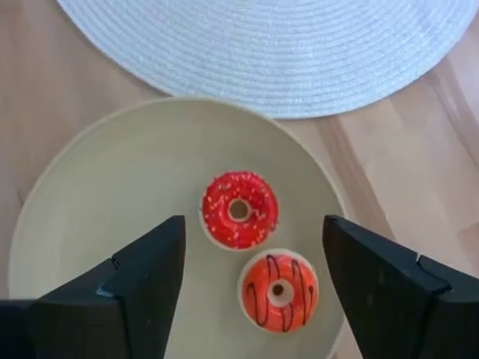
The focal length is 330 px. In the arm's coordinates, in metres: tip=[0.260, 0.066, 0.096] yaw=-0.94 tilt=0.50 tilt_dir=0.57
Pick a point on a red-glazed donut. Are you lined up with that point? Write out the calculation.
Red-glazed donut: pixel (239, 209)
Spot straight below the gripper: (244, 229)
Gap right in the picture ≈ -0.001 m
Gap up in the picture ≈ 0.012 m
Picture right, in the arm's axes = (cos(yaw), sin(yaw)) = (cos(-0.94), sin(-0.94)) = (0.590, -0.808)
Picture up, in the arm's axes = (-sin(yaw), cos(yaw)) = (0.808, 0.590)
Move = gap right * picture right + gap up * picture up = -0.001 * (0.590, -0.808) + 0.012 * (0.808, 0.590) = (0.009, 0.008) m
New position = tip + move = (0.260, 0.066) + (0.009, 0.008) = (0.269, 0.074) m
Length of the move = sqrt(0.009^2 + 0.008^2) = 0.012 m
Lined up (within 0.02 m)? 0.012 < 0.02, so yes
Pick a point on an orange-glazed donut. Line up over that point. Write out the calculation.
Orange-glazed donut: pixel (277, 287)
Spot straight below the gripper: (244, 229)
Gap right in the picture ≈ 0.021 m
Gap up in the picture ≈ -0.033 m
Picture right, in the arm's axes = (cos(yaw), sin(yaw)) = (cos(-0.94), sin(-0.94)) = (0.590, -0.808)
Picture up, in the arm's axes = (-sin(yaw), cos(yaw)) = (0.808, 0.590)
Move = gap right * picture right + gap up * picture up = 0.021 * (0.590, -0.808) + (-0.033) * (0.808, 0.590) = (-0.014, -0.036) m
New position = tip + move = (0.260, 0.066) + (-0.014, -0.036) = (0.246, 0.030) m
Length of the move = sqrt((-0.014)^2 + (-0.036)^2) = 0.039 m
Lined up before the move (within 0.02 m)? 0.039 >= 0.02, so no
